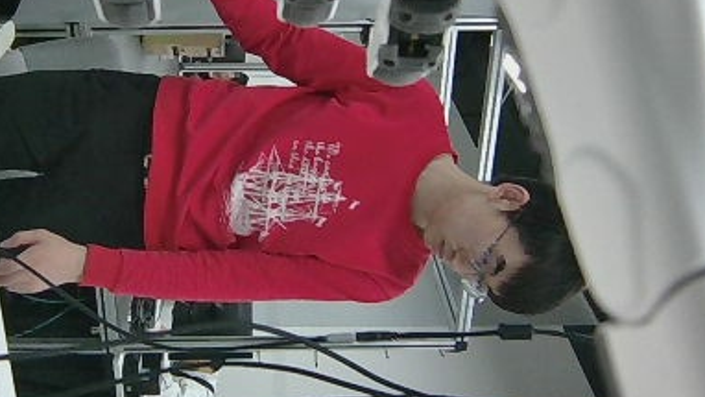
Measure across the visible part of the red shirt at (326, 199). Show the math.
True size ≈ 47.4 cm
Edge pixels: (154, 123), (422, 242)
Size in pixels = √((422 - 154)² + (242 - 123)²) = 293 px
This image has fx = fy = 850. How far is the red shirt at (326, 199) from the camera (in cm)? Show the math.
Distance = focal length · true size / size in pixels = 850 · 47.4 / 293 = 137.5 cm
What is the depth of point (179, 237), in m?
1.376
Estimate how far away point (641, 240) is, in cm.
8.9
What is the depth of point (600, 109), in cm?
8.3
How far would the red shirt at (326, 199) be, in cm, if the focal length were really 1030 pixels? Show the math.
Distance = focal length · true size / size in pixels = 1030 · 47.4 / 293 = 166.6 cm
